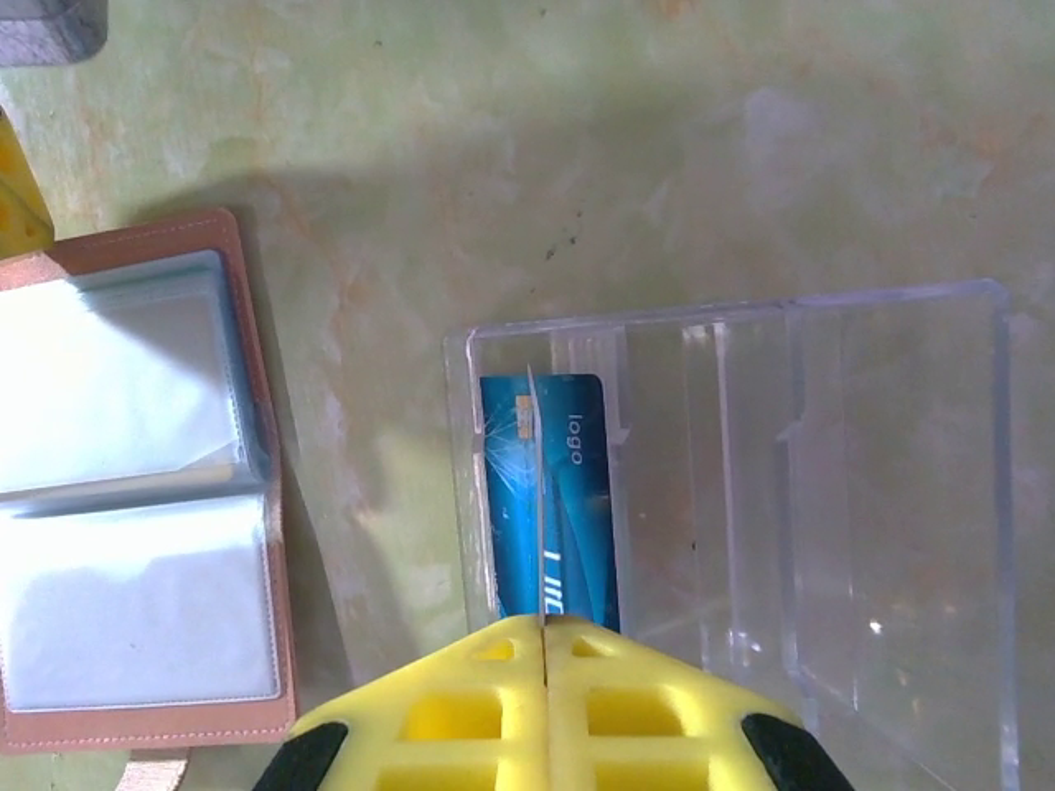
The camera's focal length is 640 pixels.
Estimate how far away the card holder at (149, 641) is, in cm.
19.5
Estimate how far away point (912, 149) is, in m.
0.167
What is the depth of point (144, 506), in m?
0.192
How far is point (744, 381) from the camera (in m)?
0.177
